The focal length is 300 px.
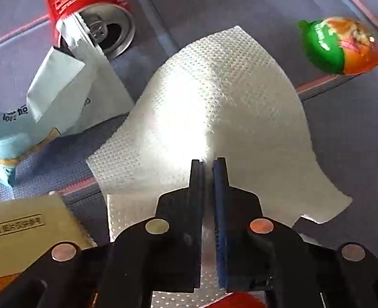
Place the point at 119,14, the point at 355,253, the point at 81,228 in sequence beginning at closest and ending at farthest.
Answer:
the point at 355,253
the point at 81,228
the point at 119,14

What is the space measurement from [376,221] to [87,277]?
16.1cm

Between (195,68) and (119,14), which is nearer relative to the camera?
(195,68)

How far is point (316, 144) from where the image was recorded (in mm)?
173

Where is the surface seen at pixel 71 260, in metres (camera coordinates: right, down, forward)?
(-0.030, 0.028, 0.070)

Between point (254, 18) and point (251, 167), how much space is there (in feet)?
0.428

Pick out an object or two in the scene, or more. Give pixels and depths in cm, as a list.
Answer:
- white paper towel (213, 114): 14.1 cm
- blue wrapper (20, 124): 14.2 cm

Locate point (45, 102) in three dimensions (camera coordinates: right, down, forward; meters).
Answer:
(-0.078, -0.025, 0.146)

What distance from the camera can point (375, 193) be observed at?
159mm

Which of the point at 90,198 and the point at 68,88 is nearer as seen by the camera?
the point at 68,88

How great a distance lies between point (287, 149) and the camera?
15.3 centimetres

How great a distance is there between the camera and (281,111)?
153 millimetres

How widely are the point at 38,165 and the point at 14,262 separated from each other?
9.1 centimetres

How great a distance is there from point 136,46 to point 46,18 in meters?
0.101

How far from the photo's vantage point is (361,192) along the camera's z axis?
16.0 cm

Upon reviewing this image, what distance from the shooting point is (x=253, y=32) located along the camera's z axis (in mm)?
204

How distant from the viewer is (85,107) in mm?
174

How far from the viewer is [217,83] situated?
146mm
